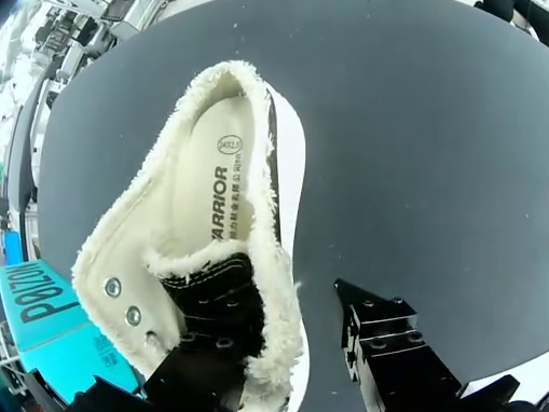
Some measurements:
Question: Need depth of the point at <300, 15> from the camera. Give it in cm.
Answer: 14.2 cm.

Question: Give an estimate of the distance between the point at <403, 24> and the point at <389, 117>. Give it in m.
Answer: Somewhere around 0.096 m.

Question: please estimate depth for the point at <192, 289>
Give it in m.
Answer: Roughly 0.082 m from the viewpoint.

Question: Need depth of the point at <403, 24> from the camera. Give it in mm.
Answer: 118 mm or so.

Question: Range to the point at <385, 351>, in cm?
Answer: 6.0 cm or so.

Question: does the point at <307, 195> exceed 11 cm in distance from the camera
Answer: yes

